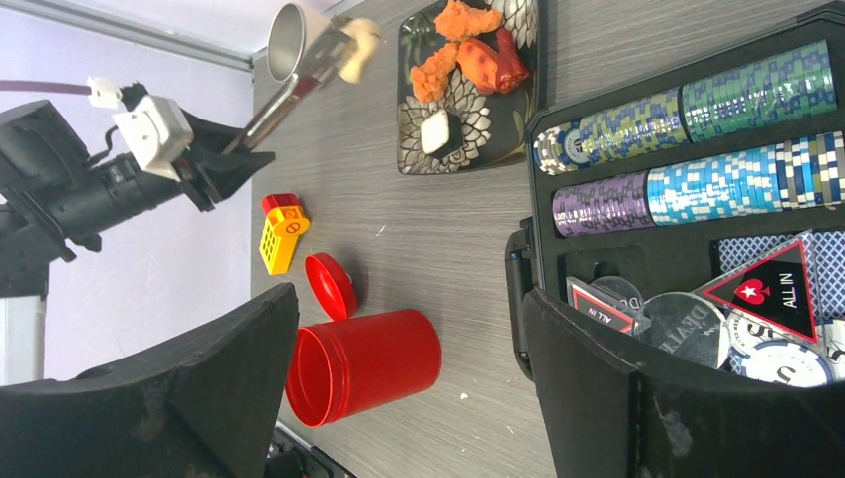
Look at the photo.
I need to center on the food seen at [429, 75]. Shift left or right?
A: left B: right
B

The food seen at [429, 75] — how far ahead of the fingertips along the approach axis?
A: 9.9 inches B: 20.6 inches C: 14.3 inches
C

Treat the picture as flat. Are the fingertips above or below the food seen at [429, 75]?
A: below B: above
A

